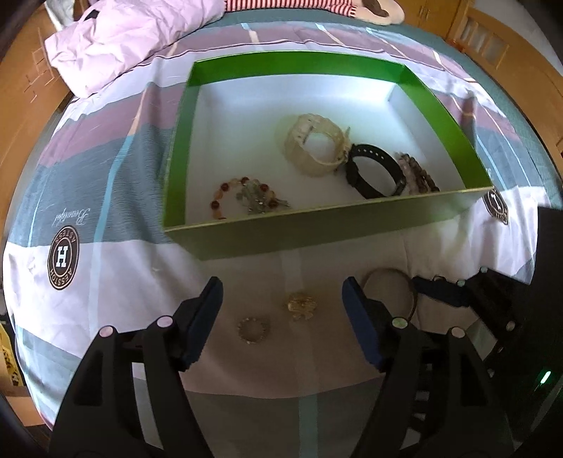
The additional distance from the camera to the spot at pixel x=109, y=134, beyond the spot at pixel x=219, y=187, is 1.4 inches.
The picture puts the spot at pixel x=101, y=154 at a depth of 8.6 inches.
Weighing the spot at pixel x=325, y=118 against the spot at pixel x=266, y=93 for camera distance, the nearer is the spot at pixel x=325, y=118.
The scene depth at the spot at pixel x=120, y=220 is 7.1 inches.
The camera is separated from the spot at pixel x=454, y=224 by 7.5 inches.
